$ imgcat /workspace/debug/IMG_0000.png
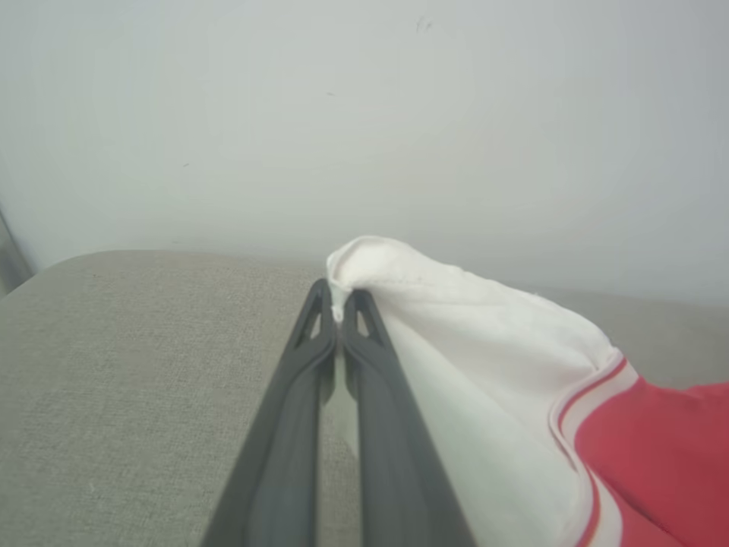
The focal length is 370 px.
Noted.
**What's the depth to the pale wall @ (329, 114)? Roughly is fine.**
50 centimetres

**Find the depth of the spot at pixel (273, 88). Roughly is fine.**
49 centimetres

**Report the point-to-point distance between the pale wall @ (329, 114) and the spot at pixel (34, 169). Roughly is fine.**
49 centimetres

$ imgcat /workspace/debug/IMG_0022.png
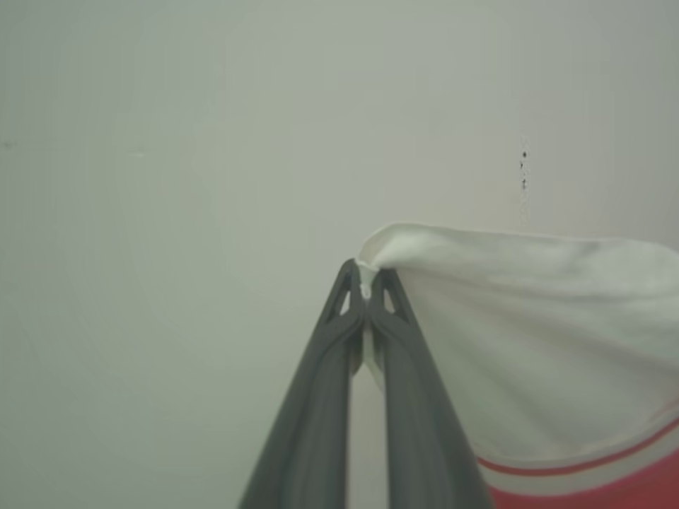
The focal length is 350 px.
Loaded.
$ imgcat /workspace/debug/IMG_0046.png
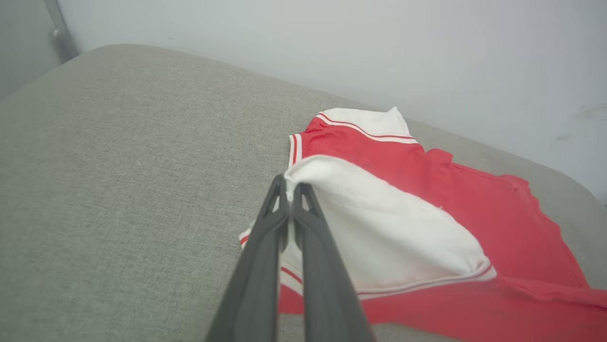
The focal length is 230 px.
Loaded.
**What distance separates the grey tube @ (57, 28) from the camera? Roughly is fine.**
55 centimetres

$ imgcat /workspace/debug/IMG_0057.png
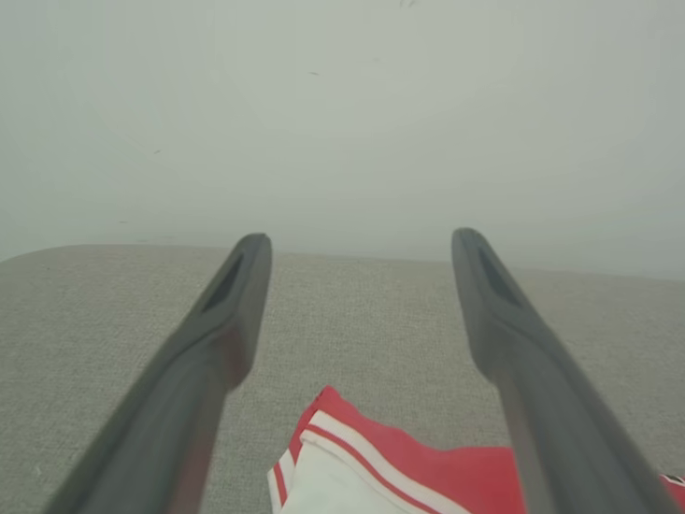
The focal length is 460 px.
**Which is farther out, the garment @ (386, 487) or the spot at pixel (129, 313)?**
the spot at pixel (129, 313)

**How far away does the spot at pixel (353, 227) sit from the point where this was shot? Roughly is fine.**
66 centimetres

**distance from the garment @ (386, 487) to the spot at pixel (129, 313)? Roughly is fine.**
26 centimetres

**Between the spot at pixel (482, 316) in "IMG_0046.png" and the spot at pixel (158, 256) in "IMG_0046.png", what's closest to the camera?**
the spot at pixel (158, 256) in "IMG_0046.png"

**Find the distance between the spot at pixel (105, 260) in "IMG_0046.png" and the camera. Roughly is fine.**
17 centimetres

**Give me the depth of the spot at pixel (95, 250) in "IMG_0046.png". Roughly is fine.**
17 centimetres

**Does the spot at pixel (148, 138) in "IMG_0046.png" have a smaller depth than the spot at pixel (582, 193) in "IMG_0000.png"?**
yes

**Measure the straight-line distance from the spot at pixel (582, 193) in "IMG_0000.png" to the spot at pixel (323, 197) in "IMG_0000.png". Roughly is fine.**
39 centimetres

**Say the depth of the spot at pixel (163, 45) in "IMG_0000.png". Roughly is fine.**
46 centimetres

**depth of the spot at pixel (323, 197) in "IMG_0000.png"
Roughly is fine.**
57 centimetres

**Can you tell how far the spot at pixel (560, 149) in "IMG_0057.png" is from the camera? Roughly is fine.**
58 centimetres

